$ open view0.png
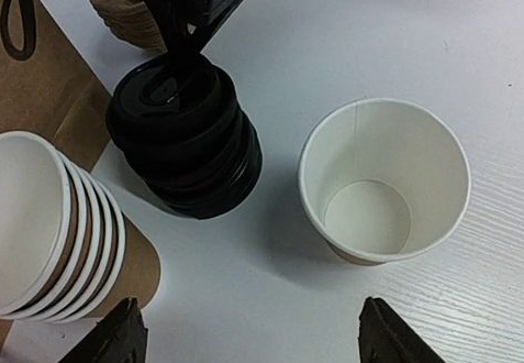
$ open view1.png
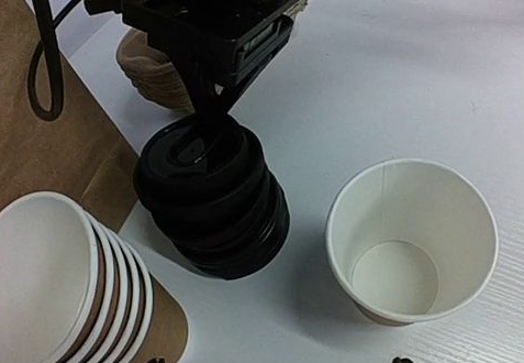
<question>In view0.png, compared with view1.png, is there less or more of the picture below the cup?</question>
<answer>more</answer>
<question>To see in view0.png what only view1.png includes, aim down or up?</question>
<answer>up</answer>
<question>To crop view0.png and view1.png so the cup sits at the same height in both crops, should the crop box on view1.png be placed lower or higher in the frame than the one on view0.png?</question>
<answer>lower</answer>
